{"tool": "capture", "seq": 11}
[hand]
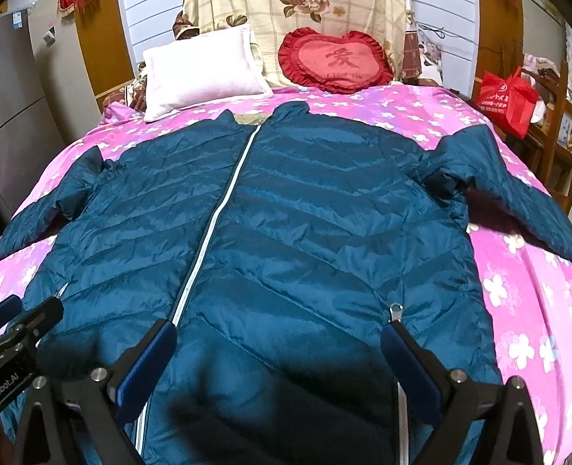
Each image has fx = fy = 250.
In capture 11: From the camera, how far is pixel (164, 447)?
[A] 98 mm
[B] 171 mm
A
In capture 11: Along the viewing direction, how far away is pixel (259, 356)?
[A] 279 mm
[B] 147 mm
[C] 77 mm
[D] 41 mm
B
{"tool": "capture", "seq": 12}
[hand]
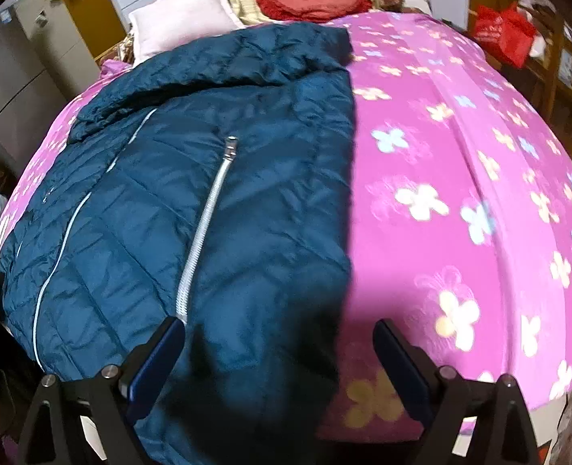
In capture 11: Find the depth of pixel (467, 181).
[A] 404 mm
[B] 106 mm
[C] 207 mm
C
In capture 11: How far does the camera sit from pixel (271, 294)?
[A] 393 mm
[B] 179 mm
B
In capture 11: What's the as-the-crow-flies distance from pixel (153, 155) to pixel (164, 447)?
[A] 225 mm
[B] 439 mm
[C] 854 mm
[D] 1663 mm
B
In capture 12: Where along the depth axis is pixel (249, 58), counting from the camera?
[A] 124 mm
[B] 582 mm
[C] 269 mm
C
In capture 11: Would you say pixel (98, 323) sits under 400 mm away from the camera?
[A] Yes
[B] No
A
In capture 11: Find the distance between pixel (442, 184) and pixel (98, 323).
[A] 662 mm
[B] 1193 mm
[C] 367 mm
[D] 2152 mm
C
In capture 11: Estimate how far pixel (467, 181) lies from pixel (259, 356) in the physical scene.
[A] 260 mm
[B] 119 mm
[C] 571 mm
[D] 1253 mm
A
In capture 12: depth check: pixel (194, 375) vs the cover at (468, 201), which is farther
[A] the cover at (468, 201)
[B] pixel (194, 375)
A
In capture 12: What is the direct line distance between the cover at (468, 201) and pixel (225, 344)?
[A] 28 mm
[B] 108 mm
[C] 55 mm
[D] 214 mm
D
